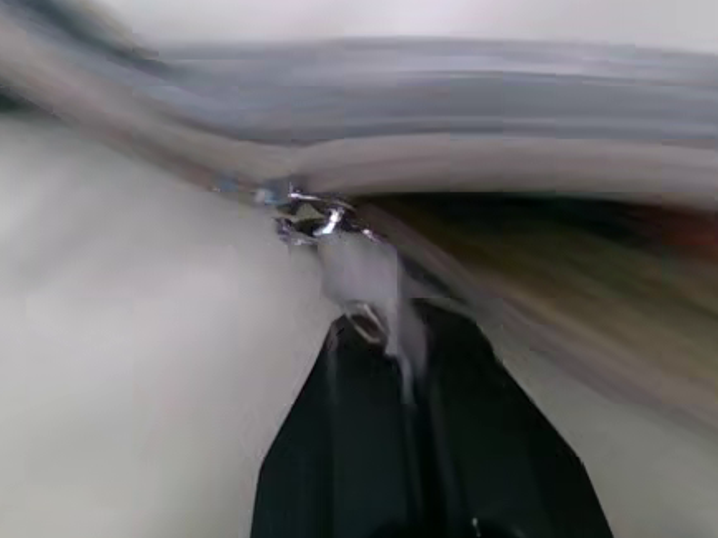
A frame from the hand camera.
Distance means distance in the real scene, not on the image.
distance the spot at (x=404, y=348) and the spot at (x=435, y=454)
Tell me briefly.
Around 0.015 m, point to point.
Say the depth of the spot at (x=588, y=509). Tell me briefly.
Around 0.063 m.
So how far away from us is the spot at (x=480, y=406) in this picture? Tell me briefly.
Estimated at 0.069 m.
